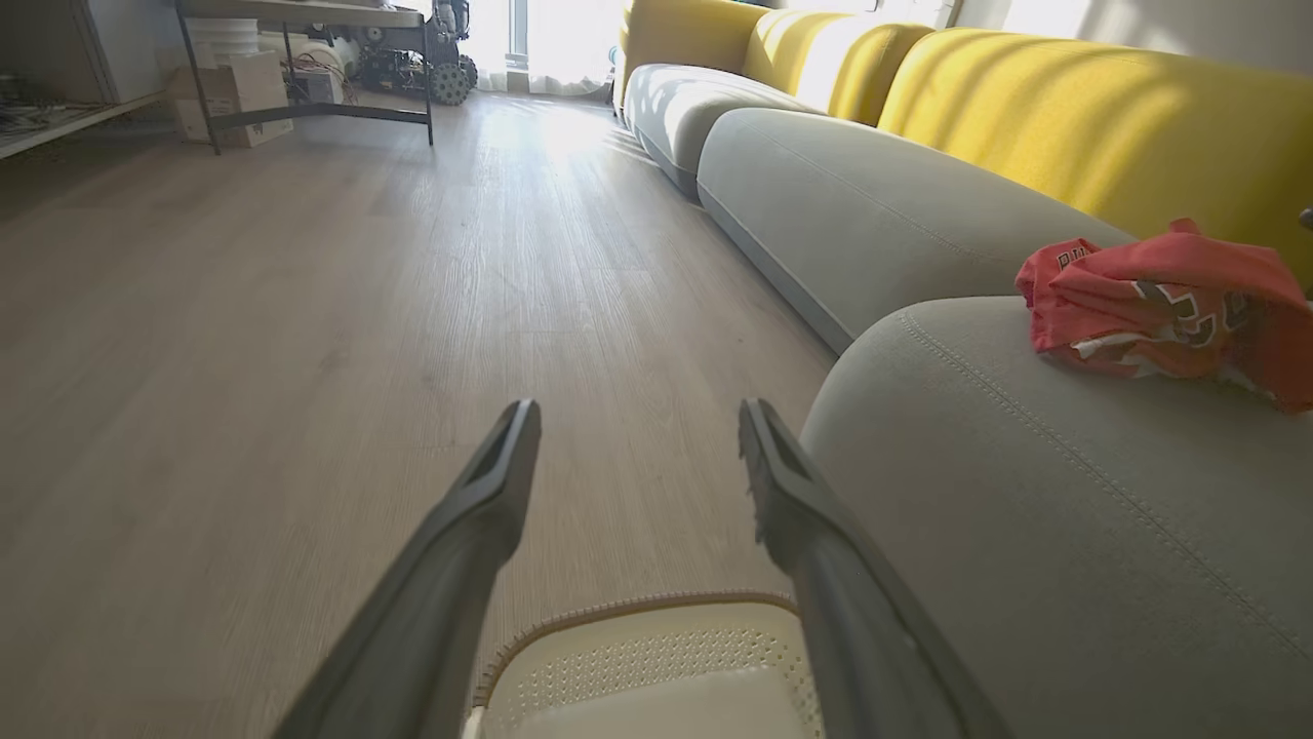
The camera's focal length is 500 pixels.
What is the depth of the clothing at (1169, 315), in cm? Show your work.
Real size ~ 12.9 cm
Edges: (1157, 374), (1189, 220)
Apparent size = sqrt((1189 - 1157)**2 + (374 - 220)**2) = 157 px
Distance = focal length * real size / apparent size = 500 * 12.9 / 157 = 41.1 cm
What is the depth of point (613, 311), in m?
1.151
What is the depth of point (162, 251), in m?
1.125
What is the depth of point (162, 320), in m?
0.922
